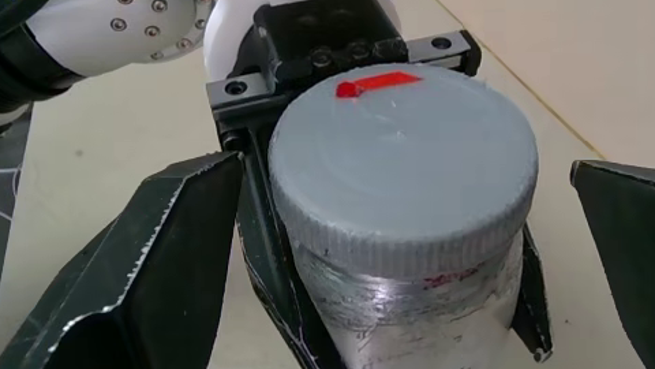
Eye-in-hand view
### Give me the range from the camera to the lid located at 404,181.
The distance from the camera to the lid located at 404,181 is 0.089m.

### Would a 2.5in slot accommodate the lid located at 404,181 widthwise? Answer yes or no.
yes

